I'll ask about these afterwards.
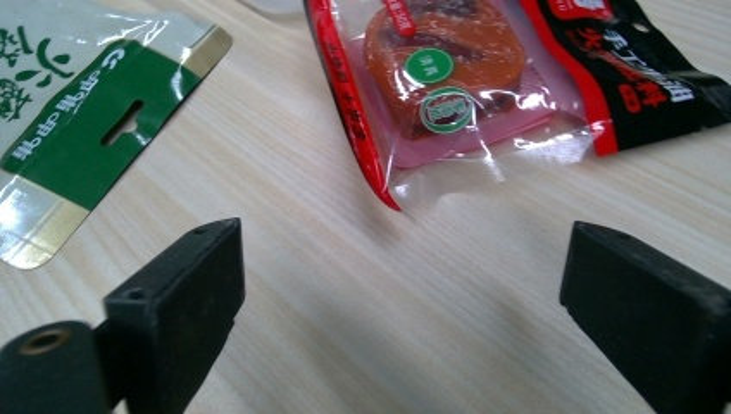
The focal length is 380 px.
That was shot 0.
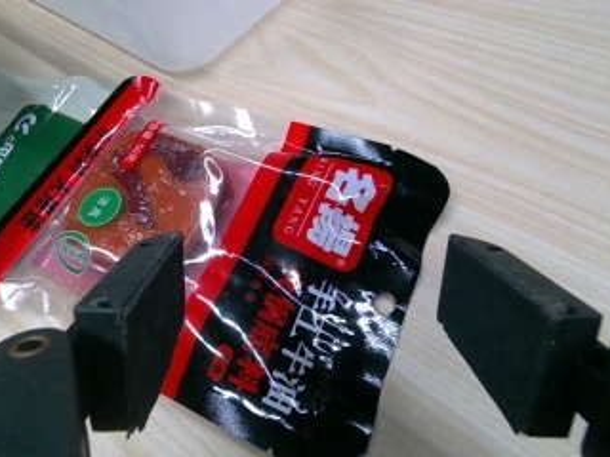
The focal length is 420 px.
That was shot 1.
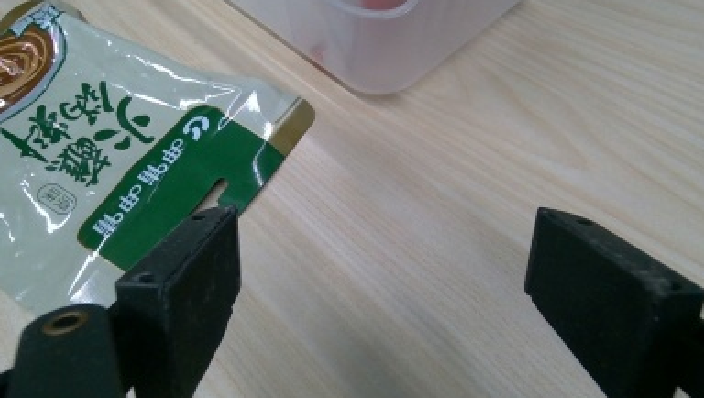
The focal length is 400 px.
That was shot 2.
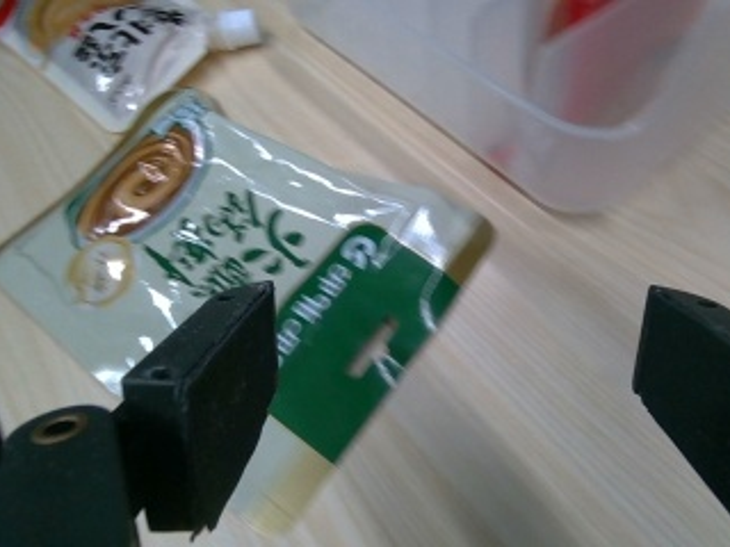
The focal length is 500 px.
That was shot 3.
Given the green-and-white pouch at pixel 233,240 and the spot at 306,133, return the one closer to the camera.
The green-and-white pouch at pixel 233,240

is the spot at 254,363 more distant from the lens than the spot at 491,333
No

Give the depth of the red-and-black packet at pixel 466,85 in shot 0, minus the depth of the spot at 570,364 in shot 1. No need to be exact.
7 cm

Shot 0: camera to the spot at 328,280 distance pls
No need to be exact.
12 cm

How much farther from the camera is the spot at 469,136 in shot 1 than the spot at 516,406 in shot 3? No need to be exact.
3 cm

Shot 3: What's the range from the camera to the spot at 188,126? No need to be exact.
22 cm

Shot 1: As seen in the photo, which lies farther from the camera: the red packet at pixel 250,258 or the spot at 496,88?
The spot at 496,88

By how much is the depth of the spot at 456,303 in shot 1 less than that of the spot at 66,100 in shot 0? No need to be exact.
6 cm

